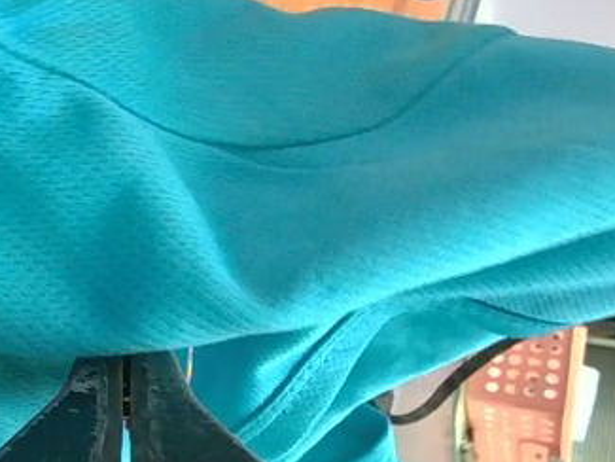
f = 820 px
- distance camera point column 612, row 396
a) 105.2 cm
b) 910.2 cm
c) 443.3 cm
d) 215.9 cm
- c
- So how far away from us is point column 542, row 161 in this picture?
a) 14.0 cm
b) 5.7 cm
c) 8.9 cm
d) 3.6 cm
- a
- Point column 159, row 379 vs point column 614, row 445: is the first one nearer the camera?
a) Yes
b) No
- a
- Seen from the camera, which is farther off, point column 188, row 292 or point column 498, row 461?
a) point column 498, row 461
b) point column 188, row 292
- a
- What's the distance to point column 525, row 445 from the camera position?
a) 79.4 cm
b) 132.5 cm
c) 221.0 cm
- a
